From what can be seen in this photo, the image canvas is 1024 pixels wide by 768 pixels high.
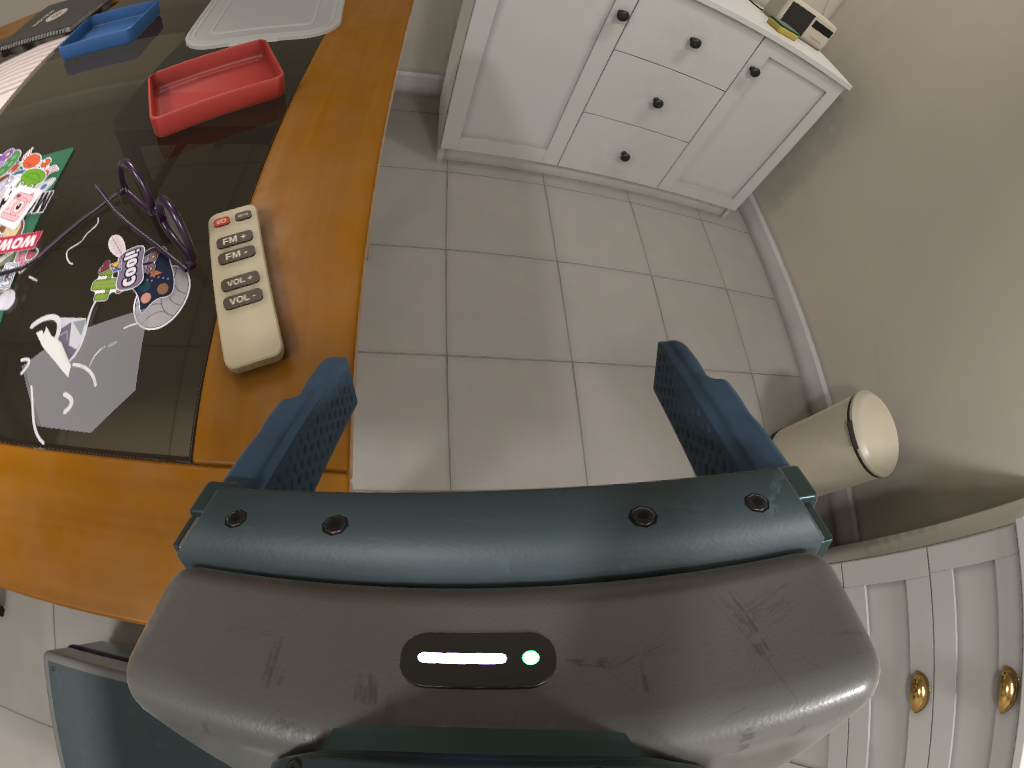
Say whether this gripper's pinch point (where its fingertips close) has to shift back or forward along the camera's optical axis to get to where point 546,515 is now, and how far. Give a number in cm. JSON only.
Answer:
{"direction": "back", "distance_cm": 9.2}

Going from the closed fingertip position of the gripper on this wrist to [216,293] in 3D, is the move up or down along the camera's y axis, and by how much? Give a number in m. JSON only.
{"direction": "up", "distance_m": 0.052}

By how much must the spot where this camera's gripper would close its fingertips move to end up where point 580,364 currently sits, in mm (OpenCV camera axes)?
(186, -48, 1058)

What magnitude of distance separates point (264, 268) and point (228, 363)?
67 mm

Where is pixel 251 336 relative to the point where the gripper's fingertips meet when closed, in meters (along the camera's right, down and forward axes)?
(-0.148, -0.024, 0.075)

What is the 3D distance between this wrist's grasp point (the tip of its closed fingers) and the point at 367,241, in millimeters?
205

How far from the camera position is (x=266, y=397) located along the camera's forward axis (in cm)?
24.1

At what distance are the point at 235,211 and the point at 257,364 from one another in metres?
0.121

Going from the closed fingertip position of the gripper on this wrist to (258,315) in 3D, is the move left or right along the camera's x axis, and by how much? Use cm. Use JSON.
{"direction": "left", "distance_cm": 14.7}

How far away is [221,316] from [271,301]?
0.033 meters

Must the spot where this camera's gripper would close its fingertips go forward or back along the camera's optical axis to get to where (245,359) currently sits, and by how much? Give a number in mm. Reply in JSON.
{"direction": "forward", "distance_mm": 69}

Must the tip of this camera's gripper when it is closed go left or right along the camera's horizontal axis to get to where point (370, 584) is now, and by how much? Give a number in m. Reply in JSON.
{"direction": "left", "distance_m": 0.018}

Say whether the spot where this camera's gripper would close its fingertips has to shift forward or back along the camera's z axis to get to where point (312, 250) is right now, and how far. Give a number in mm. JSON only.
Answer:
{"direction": "forward", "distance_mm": 121}

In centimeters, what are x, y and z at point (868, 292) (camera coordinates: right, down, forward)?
(116.9, -30.0, 118.0)

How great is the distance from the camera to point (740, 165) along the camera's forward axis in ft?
4.632

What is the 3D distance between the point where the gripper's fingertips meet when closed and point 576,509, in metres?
0.096

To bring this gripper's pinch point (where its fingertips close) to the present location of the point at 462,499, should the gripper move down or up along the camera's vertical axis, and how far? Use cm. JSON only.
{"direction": "down", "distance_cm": 2.4}

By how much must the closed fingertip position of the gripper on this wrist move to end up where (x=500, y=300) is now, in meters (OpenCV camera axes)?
(-0.028, -0.221, 1.068)

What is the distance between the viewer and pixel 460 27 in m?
1.111

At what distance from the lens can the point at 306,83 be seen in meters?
0.352
